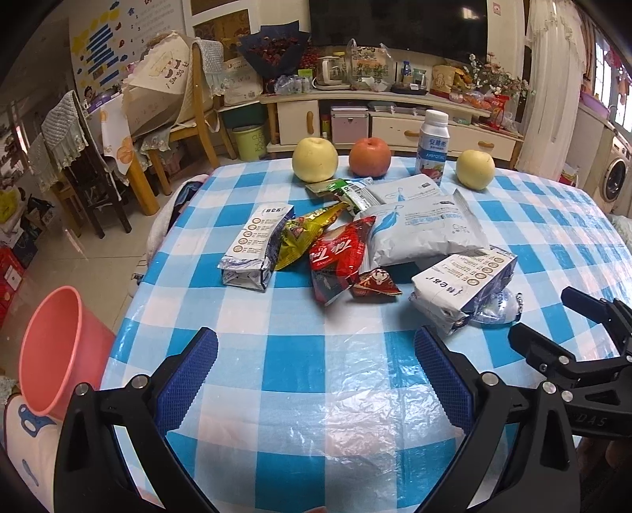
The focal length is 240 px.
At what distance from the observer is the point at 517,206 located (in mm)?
345

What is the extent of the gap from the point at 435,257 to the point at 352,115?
1.25m

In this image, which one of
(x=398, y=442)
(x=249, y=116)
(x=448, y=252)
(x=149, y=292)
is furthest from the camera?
(x=249, y=116)

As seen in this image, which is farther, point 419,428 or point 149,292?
point 149,292

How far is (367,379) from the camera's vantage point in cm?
18.8

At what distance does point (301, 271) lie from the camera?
274mm

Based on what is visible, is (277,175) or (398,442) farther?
(277,175)

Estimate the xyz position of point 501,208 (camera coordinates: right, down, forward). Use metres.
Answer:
(0.334, -0.096, 0.341)

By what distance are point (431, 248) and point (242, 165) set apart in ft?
1.40

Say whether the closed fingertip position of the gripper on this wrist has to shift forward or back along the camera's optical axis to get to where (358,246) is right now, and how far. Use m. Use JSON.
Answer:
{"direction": "forward", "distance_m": 0.076}

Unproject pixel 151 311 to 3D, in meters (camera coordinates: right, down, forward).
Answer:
(-0.203, 0.061, 0.241)

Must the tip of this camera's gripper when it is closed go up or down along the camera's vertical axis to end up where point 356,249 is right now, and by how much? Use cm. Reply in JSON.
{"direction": "up", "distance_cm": 4.5}

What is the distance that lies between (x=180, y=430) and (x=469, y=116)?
71.42 inches

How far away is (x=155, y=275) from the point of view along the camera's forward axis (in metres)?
0.28

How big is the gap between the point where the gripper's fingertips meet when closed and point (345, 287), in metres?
0.06

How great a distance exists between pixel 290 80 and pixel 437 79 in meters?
0.97

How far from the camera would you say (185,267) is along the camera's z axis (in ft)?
0.94

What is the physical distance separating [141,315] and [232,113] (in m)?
1.48

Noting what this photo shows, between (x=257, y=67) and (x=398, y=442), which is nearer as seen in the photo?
(x=398, y=442)

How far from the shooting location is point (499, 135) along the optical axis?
44.09 inches

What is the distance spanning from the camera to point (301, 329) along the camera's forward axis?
8.86 inches

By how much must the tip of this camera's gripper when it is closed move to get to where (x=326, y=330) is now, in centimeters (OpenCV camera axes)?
(0.8, 3.0, 9.3)

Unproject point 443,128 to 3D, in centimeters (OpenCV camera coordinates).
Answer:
(20.4, -21.6, 31.2)

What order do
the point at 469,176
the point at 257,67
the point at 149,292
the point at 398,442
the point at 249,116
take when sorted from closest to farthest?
the point at 398,442 → the point at 149,292 → the point at 469,176 → the point at 257,67 → the point at 249,116

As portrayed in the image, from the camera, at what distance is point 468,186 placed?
0.38 m

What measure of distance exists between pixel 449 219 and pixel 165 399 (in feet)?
0.88

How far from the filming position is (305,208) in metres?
0.36
